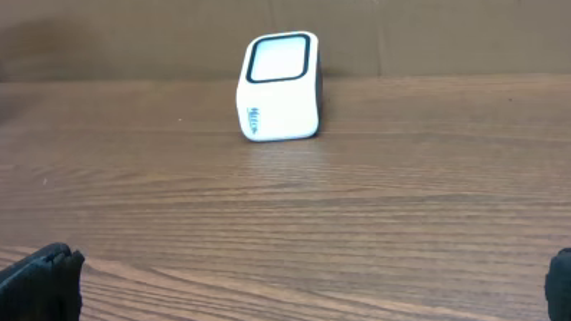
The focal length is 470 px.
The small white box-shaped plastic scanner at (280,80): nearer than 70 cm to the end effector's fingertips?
Yes
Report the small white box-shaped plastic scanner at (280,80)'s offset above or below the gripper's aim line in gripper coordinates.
Down 12.5 cm
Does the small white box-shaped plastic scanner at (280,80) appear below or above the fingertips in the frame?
Above
